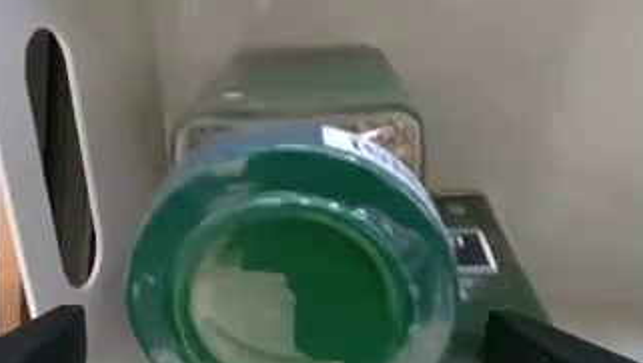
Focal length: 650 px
real distance the green-capped jar at (291, 297) to the spot at pixel (379, 59) ... 10.5 cm.
larger camera distance the spot at pixel (137, 117) or the green-capped jar at (291, 297) ... The spot at pixel (137, 117).
distance camera to the spot at pixel (217, 195) ... 8.1 cm.
lens-to-spot at pixel (123, 213) distance ... 14.7 cm.
the spot at pixel (137, 1) z-depth ... 16.4 cm.
lens-to-spot at pixel (379, 59) distance ... 17.8 cm.
camera range to the spot at pixel (403, 197) ... 8.4 cm.
measured depth of the spot at pixel (169, 203) ... 8.2 cm.
